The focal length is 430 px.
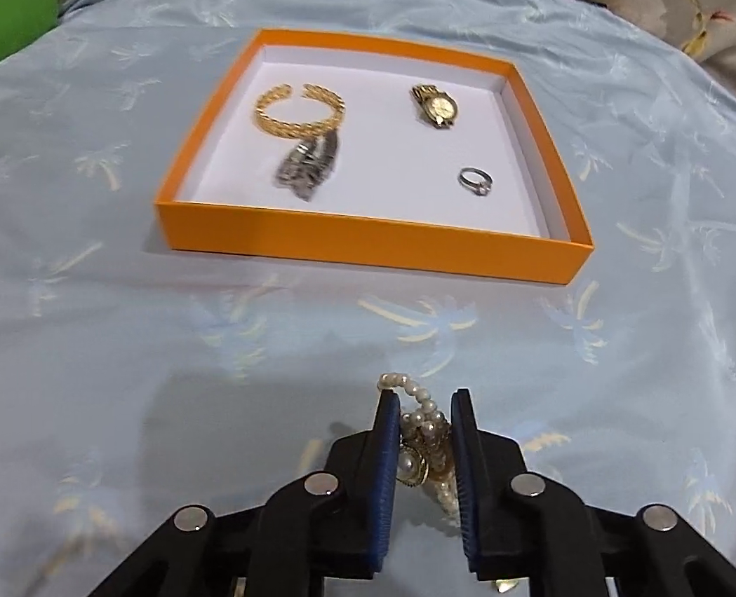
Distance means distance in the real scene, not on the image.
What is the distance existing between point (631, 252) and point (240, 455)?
0.788ft

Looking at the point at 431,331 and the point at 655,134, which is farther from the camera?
the point at 655,134

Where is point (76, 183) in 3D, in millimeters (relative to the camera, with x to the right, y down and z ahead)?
(-182, -68, 215)

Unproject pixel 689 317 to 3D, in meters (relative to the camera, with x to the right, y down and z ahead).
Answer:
(0.189, 0.013, 0.204)

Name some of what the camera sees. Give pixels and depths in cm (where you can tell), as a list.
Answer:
- watch [437,104]: 27.1 cm
- orange box [368,244]: 18.8 cm
- ring [474,181]
- blue cloth [73,325]: 16.2 cm
- gold bangle [301,109]

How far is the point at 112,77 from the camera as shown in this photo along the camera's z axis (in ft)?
0.949

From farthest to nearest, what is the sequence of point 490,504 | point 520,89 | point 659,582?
point 520,89, point 490,504, point 659,582

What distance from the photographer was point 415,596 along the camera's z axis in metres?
0.122

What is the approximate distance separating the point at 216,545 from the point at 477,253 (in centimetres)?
16.0

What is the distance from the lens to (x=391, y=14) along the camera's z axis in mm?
372

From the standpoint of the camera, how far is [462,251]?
19.0 centimetres

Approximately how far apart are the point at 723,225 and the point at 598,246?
0.579ft

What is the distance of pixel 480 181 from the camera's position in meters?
0.250

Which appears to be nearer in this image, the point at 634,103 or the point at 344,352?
the point at 344,352

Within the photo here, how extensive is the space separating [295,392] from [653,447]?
0.528 ft

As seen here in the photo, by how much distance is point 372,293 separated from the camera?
0.191 m

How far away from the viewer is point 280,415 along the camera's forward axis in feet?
0.510

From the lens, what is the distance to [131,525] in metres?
0.122
